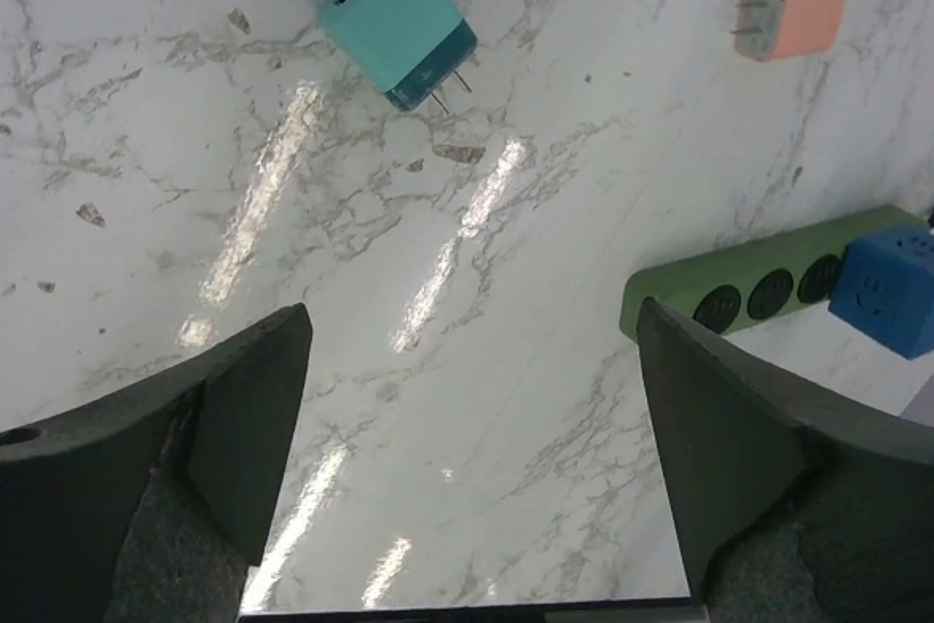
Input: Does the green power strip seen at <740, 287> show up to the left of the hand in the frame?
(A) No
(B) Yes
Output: (A) No
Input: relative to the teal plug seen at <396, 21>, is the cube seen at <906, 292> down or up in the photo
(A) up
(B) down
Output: (B) down
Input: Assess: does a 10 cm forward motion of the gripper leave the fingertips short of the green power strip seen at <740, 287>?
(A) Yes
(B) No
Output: (A) Yes
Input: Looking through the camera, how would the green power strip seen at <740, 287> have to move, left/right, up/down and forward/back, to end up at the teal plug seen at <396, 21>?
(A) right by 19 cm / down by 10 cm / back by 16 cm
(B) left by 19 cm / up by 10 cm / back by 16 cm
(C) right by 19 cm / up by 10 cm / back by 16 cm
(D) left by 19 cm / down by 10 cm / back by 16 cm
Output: (B) left by 19 cm / up by 10 cm / back by 16 cm
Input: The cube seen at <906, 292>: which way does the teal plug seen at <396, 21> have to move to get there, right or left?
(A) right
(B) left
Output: (A) right
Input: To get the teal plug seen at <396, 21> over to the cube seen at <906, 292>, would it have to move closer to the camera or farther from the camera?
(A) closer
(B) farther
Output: (B) farther
